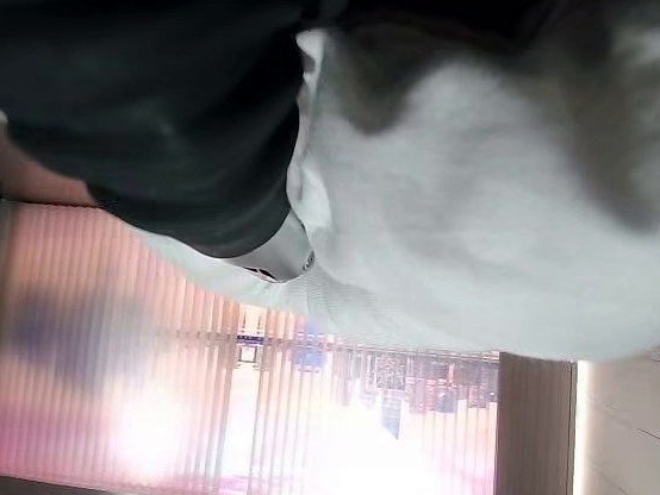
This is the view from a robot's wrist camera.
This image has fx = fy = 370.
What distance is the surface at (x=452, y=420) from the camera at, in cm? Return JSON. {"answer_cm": 177}
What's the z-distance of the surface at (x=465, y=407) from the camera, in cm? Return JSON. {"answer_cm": 178}
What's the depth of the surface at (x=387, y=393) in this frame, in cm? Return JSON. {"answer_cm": 179}
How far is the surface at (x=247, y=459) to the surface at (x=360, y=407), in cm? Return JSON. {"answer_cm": 60}
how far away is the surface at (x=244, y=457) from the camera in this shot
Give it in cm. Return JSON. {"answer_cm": 176}
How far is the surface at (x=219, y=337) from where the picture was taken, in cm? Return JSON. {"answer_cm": 185}
